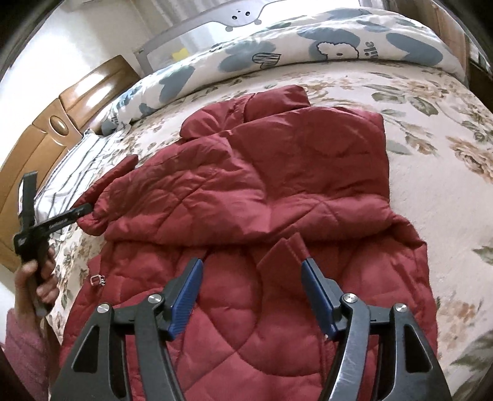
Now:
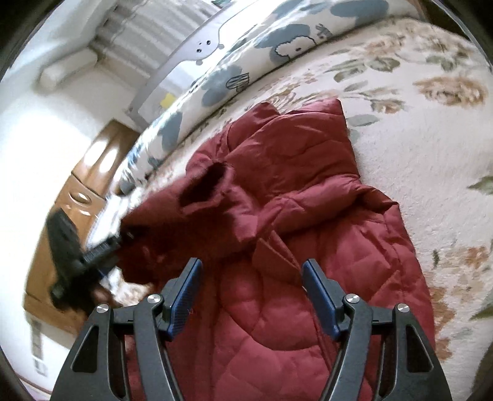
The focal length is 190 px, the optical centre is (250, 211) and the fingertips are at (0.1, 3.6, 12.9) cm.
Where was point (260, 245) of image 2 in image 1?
[280, 248]
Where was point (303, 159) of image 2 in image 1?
[340, 163]
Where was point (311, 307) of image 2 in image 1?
[319, 329]
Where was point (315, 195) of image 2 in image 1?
[351, 209]
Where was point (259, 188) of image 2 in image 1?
[279, 177]
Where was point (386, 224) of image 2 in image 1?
[416, 262]
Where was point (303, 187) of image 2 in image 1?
[334, 194]
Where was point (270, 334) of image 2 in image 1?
[266, 356]
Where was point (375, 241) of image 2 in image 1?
[405, 277]
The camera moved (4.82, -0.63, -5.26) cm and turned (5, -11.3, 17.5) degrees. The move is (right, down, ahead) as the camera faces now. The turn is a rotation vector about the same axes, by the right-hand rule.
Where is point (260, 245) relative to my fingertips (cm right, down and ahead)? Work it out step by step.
In image 1: (280, 248)
Lens distortion: small
Corrected for the turn = (280, 248) rotated by (-5, 11.3, -17.5) degrees = (334, 250)
Parallax in x = 334 − 260 = 74 px
Pixels from centre = 334 − 250 = 84 px
Depth = (focal length × move right − pixels from centre × move ahead) ÷ parallax = (190 × 4.82 − 84 × (-5.26)) ÷ 74 = (915.8 − (-441.84)) ÷ 74 = 1357.64 ÷ 74 = 18.3 cm
Right of the camera = (x − centre x) × depth ÷ focal length = (260 − 250) × 18.3 ÷ 190 = 1.0 cm
Down from the camera = (y − centre y) × depth ÷ focal length = (245 − 211) × 18.3 ÷ 190 = 3.3 cm
From the fingertips = (right, down, depth) − fingertips = (1.0, 3.3, 18.3) − (0.1, 3.6, 12.9) = (0.9, -0.3, 5.4) cm
Between the fingers? no
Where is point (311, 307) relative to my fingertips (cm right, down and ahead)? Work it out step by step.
In image 1: (319, 329)
Lens distortion: too large to triangulate
Depth ≈ 14.9 cm
Right of the camera ≈ 5.5 cm
Down from the camera ≈ 8.6 cm
From the fingertips = (right, down, depth) − fingertips = (5.5, 8.6, 14.9) − (0.1, 3.6, 12.9) = (5.4, 5.0, 2.0) cm
Between the fingers? no
